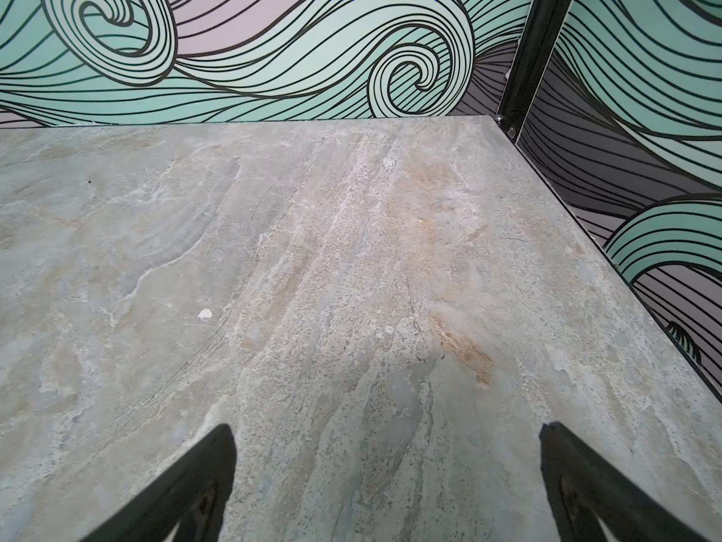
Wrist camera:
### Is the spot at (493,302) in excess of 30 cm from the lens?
no

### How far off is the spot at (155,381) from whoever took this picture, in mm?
Looks like 182 mm.

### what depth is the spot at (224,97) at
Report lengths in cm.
40.4 cm from the camera.

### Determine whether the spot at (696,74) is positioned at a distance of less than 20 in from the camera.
yes

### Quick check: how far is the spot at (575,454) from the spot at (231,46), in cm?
That's roughly 46.3 cm.

